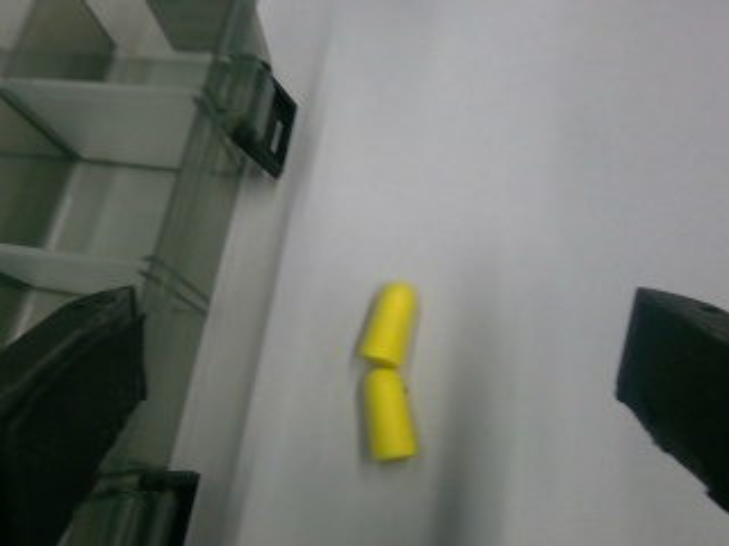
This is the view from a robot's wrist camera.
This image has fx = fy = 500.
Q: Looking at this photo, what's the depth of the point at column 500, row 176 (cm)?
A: Approximately 16.4 centimeters.
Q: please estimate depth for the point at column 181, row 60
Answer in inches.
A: 7.2 inches from the camera.
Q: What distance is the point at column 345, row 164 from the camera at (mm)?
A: That's 168 millimeters.
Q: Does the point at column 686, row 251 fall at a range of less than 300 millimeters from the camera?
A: yes
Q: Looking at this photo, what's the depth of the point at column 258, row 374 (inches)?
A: That's 5.8 inches.
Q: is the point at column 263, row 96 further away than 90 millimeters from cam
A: yes
